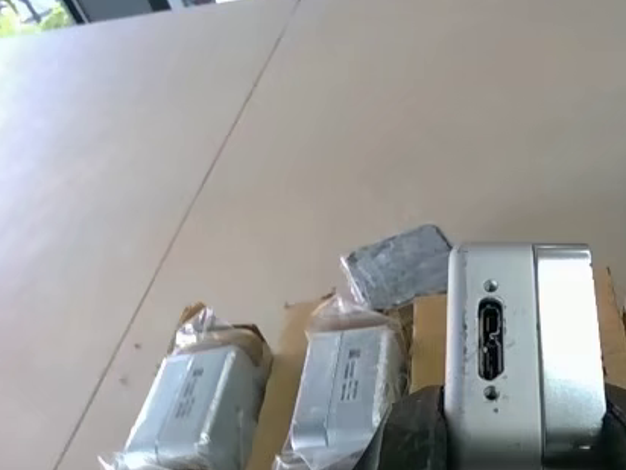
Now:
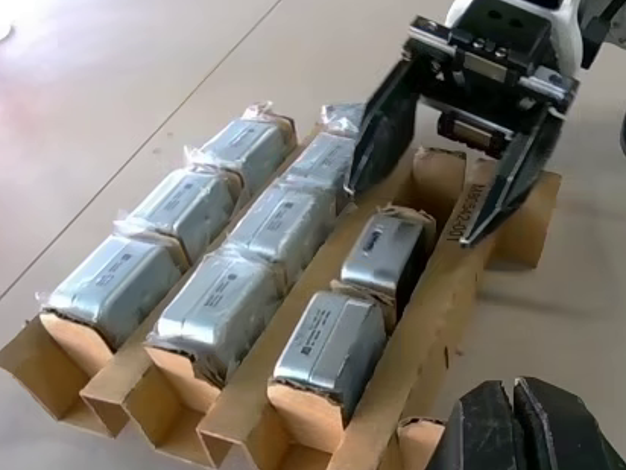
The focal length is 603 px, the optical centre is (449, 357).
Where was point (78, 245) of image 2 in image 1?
out of view
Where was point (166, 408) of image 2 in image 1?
out of view
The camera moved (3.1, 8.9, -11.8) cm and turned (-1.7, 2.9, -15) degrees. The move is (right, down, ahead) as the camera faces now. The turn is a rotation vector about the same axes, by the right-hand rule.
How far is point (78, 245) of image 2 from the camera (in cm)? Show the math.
In image 1: out of view, so can't triangulate
Depth: about 28.9 cm
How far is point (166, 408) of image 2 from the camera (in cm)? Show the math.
In image 1: out of view, so can't triangulate
Depth: about 21.3 cm
